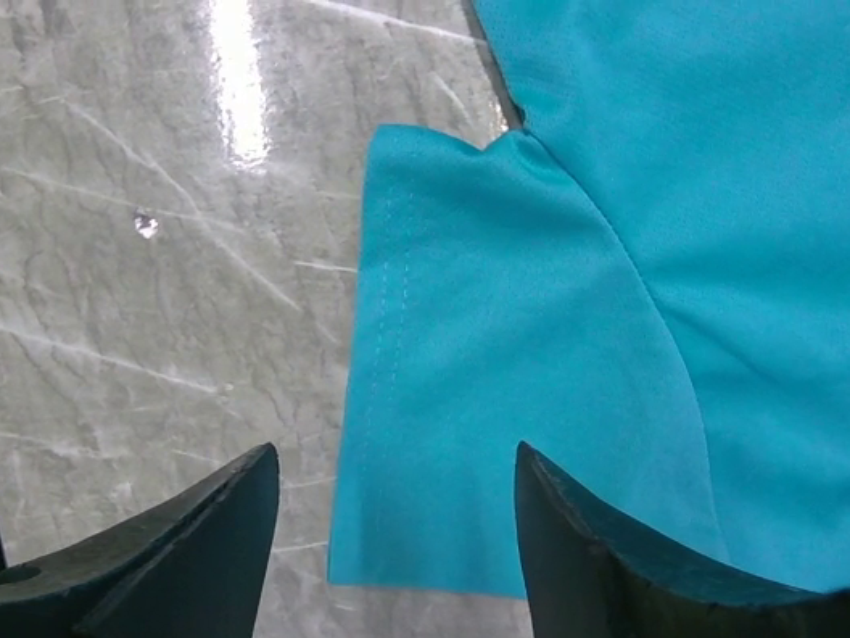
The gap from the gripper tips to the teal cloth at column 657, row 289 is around 4.1 in.
